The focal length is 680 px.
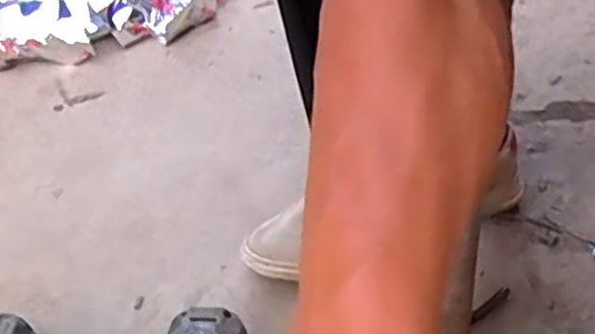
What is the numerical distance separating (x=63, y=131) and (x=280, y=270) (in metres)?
0.381

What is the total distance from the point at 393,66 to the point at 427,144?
0.037 meters

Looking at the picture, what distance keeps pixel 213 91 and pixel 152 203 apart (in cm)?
19.2

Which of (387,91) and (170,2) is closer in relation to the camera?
(387,91)

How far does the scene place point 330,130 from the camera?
28.9cm

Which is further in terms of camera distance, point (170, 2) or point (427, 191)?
point (170, 2)

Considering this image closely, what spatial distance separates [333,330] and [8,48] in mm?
771

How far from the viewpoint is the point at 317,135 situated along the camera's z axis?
0.988 ft

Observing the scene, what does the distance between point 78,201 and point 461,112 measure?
51.2 centimetres

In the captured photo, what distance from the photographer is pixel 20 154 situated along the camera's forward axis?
767 mm

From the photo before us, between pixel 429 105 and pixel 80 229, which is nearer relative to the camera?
pixel 429 105

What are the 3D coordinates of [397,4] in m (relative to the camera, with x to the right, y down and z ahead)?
(0.042, -0.068, 0.298)

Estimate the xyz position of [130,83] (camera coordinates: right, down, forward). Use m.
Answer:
(-0.207, -0.102, 0.859)

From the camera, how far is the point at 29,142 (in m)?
0.784

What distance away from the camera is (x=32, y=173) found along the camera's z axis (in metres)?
0.743

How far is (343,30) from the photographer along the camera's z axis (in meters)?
0.309

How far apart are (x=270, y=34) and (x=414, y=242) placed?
0.697m

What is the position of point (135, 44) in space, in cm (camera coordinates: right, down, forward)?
(-21.4, -16.0, 92.1)

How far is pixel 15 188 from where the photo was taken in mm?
722

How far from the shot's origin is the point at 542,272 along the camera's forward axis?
586mm

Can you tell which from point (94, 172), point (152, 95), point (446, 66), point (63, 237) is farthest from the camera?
point (152, 95)

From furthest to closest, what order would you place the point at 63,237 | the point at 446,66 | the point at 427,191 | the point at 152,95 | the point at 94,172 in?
1. the point at 152,95
2. the point at 94,172
3. the point at 63,237
4. the point at 446,66
5. the point at 427,191

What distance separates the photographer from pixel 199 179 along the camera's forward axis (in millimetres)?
717
